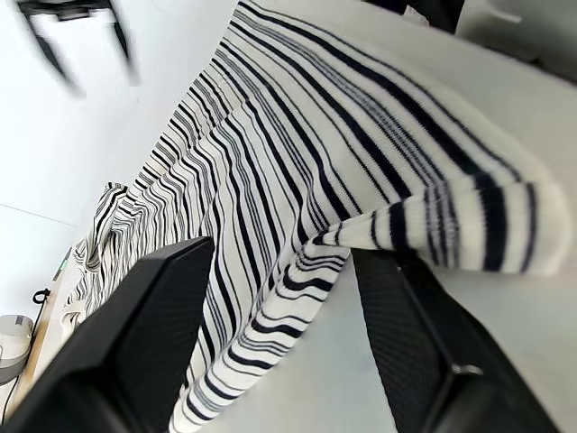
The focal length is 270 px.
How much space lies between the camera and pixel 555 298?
7.2 cm

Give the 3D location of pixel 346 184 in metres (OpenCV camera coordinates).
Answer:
(0.023, -0.018, 0.106)

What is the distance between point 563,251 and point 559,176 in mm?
20

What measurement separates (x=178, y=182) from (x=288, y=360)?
0.685 feet

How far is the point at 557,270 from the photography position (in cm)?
7.3

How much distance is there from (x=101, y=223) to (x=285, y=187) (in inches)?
15.75

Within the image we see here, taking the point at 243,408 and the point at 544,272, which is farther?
the point at 243,408

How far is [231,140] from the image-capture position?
0.202 meters

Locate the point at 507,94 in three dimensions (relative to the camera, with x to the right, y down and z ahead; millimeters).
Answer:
(71, -44, 88)

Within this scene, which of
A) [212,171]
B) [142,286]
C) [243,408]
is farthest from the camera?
[212,171]

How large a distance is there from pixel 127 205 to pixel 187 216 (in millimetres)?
208

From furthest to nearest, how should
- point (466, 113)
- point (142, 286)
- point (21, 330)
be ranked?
point (21, 330) → point (466, 113) → point (142, 286)

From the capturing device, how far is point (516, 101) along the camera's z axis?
0.086m

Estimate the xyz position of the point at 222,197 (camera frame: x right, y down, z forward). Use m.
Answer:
(-0.046, -0.023, 0.189)

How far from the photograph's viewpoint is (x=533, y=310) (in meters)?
0.074

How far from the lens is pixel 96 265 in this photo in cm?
40.2

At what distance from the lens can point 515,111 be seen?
3.36 inches

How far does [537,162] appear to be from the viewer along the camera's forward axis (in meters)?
0.078

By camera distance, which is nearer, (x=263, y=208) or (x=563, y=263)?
(x=563, y=263)

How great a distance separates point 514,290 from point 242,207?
13.1cm

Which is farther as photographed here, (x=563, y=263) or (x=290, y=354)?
(x=290, y=354)

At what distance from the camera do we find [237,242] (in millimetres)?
161

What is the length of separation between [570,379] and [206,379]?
0.472 ft
